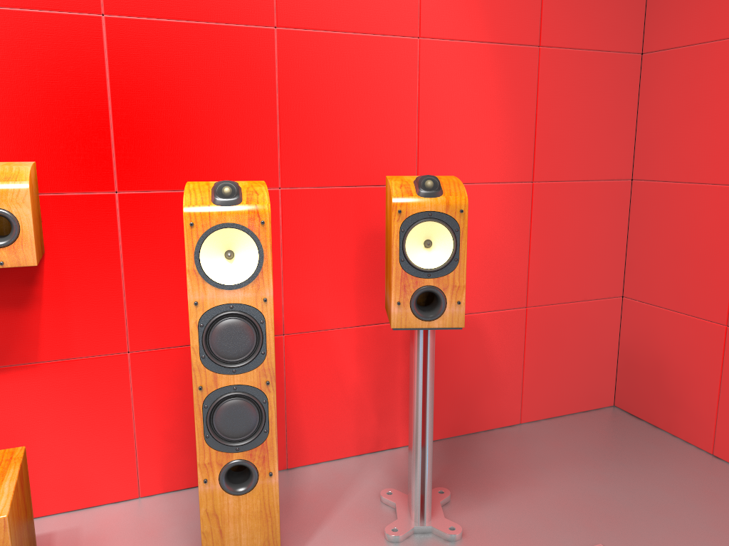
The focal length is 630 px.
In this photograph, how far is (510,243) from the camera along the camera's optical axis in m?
2.45

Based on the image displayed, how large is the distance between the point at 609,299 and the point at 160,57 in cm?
199

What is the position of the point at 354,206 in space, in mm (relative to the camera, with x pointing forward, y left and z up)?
(2176, 33, 229)

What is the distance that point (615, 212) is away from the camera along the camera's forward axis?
2.62 m

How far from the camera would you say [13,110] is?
1744 mm

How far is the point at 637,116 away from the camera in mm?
2585

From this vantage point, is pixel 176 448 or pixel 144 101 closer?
pixel 144 101

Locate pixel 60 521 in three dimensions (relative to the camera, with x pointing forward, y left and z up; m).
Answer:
(1.95, 0.94, -0.77)

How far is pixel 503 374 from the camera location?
2.55 m

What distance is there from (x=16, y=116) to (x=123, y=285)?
555 mm

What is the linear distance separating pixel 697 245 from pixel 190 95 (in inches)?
73.8

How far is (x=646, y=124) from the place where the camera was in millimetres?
2531

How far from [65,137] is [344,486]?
4.61 ft

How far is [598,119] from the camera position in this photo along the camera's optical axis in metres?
2.50

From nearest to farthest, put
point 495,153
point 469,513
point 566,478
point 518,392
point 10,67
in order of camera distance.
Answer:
point 10,67, point 469,513, point 566,478, point 495,153, point 518,392

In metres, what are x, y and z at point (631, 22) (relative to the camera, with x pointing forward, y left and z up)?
(2.48, -1.05, 0.99)

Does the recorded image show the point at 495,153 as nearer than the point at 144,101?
No

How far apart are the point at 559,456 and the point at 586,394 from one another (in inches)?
18.6

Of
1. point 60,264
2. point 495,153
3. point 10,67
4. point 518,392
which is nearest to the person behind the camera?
point 10,67

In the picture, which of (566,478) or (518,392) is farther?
(518,392)

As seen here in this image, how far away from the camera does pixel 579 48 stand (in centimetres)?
241

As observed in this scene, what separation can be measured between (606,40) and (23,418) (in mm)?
2442

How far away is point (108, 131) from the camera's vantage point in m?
1.84
